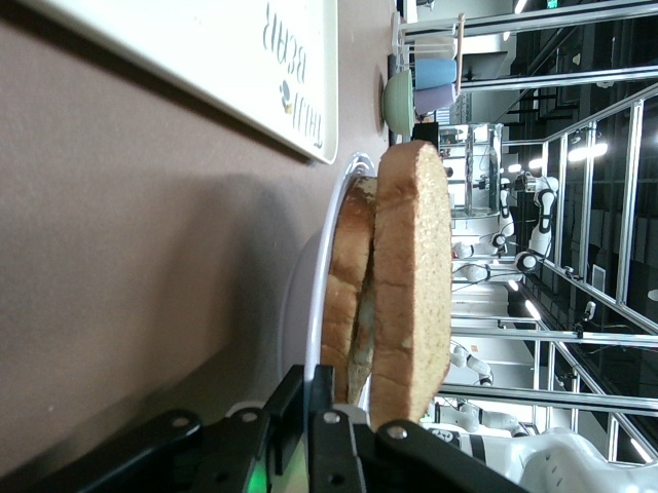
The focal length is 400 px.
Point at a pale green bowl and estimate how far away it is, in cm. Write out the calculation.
Pixel: (398, 91)
Endpoints: (398, 73), (398, 134)
Size in pixels = 134 - 73 = 61 px
Real size ≈ 11.8 cm
Distance from the camera = focal length · real size / size in pixels = 400 · 11.8 / 61 = 77.4 cm
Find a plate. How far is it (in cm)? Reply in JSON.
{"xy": [259, 59], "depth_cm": 23.1}
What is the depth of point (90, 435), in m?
0.12
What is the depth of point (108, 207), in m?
0.13
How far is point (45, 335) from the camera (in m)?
0.10
